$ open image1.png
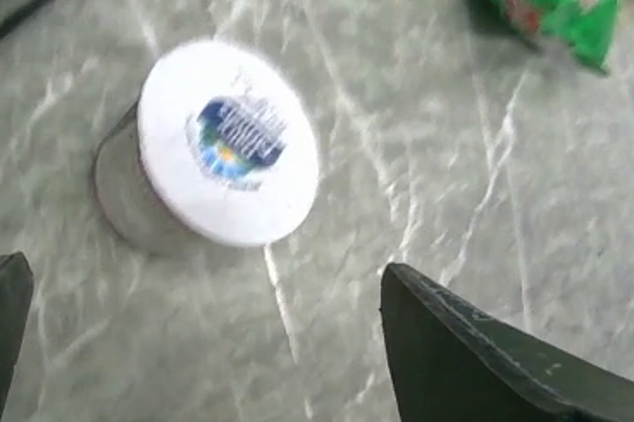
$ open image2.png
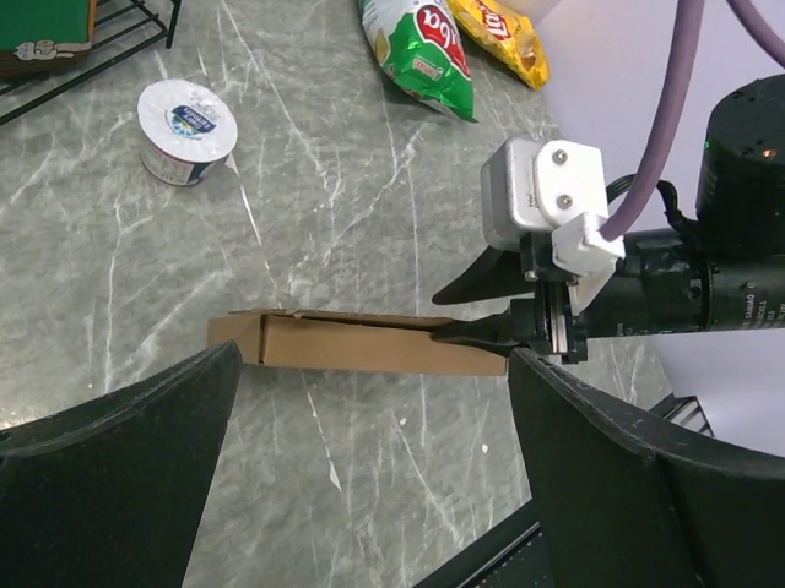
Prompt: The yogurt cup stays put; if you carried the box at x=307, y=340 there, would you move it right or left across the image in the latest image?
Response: Left.

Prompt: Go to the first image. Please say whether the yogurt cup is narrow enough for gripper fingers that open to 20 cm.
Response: Yes.

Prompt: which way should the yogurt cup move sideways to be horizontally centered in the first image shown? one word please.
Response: Right.

